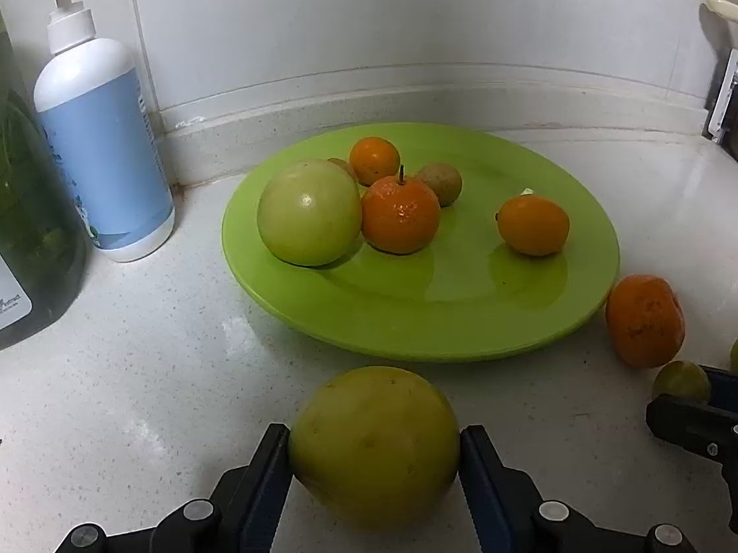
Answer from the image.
### Measure the width of the large round pale-green fruit seen at (374,447) from the image. Answer in cm. Return JSON.
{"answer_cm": 4.4}

### nearer the camera? the lime-green plate or the large round pale-green fruit seen at (374,447)
Return JSON.
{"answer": "large round pale-green fruit"}

